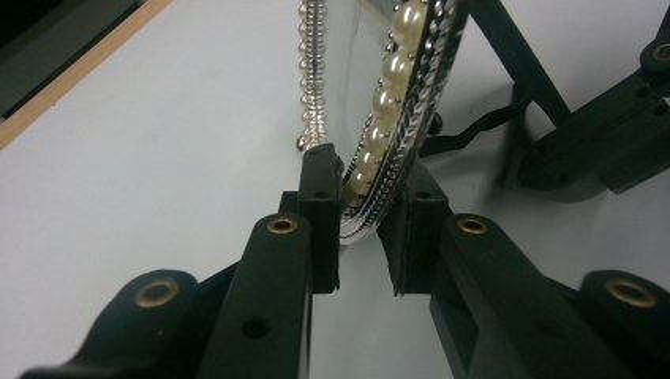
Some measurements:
The spot at pixel column 606, row 161 lies at roughly 3.9 inches from the camera.
From the viewpoint of this photo, the spot at pixel column 215, row 226 is 7.0 inches away.
From where the picture was taken, the spot at pixel column 331, row 283 is about 3.5 inches away.
Measured from the camera, the spot at pixel column 37, row 243 is 8.1 inches away.
